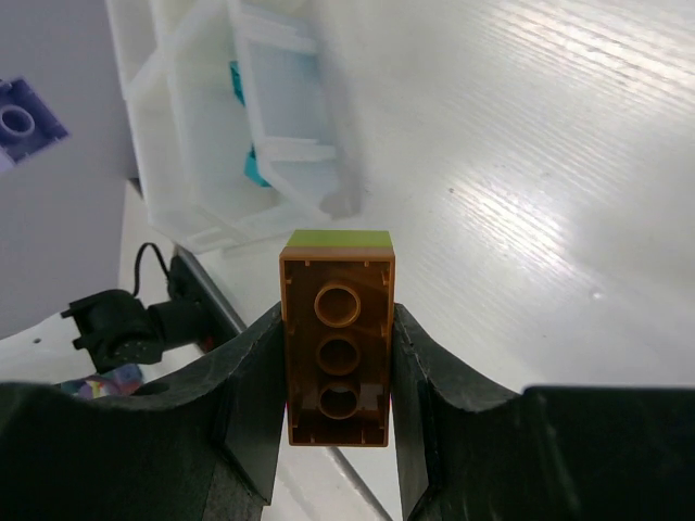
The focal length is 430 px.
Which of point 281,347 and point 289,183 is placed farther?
point 289,183

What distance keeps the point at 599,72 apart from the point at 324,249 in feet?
0.600

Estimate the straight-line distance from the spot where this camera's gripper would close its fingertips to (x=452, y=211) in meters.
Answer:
0.161

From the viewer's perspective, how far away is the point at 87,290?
0.797 meters

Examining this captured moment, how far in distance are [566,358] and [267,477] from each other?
7.89 inches

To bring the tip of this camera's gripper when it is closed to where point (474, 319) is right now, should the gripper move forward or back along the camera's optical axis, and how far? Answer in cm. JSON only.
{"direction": "forward", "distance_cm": 13.6}

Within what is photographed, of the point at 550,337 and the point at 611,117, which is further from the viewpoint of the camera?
the point at 550,337

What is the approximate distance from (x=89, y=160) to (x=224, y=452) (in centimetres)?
72.1

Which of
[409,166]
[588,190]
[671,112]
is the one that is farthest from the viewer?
[409,166]

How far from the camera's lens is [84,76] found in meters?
0.581

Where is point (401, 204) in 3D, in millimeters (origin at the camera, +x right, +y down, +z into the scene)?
(34, -39, 315)

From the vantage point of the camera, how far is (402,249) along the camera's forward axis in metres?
0.320

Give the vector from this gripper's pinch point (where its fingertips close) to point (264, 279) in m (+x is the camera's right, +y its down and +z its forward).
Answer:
(-0.094, 0.005, 0.315)

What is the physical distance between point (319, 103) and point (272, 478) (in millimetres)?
306

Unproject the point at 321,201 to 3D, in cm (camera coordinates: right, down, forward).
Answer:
(-2.7, -4.5, 33.9)

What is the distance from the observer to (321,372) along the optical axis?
0.433 feet

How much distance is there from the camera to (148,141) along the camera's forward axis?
467mm

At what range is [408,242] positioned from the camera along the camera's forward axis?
1.034 feet

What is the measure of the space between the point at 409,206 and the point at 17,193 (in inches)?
24.33

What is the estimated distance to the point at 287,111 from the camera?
32.2 cm

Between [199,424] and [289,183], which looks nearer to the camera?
[199,424]

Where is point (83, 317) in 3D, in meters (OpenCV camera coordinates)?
(-0.299, 0.065, 0.463)

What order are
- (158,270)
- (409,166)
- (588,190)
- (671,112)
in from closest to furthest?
(671,112)
(588,190)
(409,166)
(158,270)

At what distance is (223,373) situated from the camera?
0.277ft

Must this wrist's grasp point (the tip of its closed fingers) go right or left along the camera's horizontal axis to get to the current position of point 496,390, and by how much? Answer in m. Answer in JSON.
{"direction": "right", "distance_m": 0.030}

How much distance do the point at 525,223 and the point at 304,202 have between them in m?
0.158

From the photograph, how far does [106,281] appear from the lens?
0.811 meters
